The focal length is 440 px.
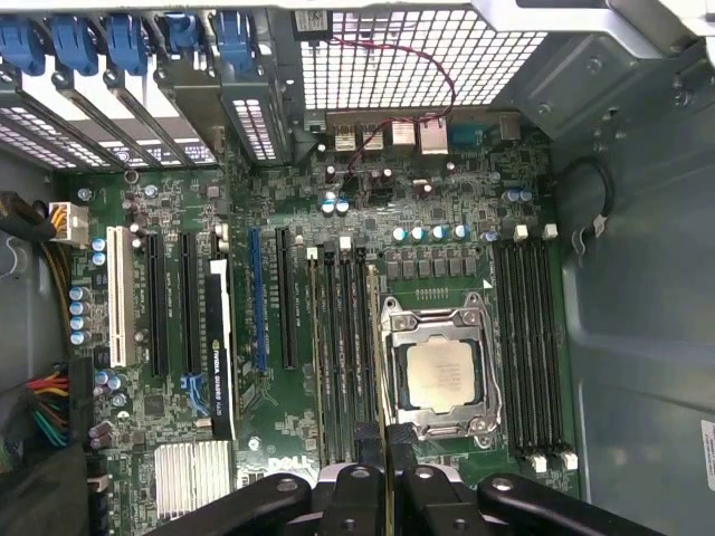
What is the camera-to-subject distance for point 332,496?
0.103m

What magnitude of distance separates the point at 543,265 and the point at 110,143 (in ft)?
0.907

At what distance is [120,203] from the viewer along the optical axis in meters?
0.283

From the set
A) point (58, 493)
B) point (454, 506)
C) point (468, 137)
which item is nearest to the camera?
point (454, 506)

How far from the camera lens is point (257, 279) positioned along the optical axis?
28.0 centimetres

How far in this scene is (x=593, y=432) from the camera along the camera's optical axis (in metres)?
0.277

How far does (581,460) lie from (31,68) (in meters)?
0.364

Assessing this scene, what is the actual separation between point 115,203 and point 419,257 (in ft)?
0.659

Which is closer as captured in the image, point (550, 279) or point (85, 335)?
point (85, 335)

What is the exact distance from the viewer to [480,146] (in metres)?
0.304

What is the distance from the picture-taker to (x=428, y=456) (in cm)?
28.5

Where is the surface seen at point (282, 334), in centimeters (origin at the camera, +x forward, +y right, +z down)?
(28.4, -4.8, 3.9)

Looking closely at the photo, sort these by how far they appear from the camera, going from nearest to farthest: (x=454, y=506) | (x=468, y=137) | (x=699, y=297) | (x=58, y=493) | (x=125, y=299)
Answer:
(x=454, y=506) → (x=699, y=297) → (x=58, y=493) → (x=125, y=299) → (x=468, y=137)

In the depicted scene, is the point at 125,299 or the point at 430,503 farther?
the point at 125,299

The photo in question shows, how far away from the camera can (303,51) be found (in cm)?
19.9

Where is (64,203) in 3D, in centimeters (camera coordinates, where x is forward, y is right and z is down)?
(25.9, -17.3, -4.1)

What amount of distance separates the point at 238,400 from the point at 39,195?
17.9 centimetres

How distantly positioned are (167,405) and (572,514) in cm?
25.0

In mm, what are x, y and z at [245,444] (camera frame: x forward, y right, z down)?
(279, -71, 109)

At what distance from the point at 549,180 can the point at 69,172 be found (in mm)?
315

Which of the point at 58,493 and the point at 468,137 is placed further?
the point at 468,137

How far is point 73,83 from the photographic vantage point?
7.13 inches

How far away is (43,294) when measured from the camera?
26.1 cm
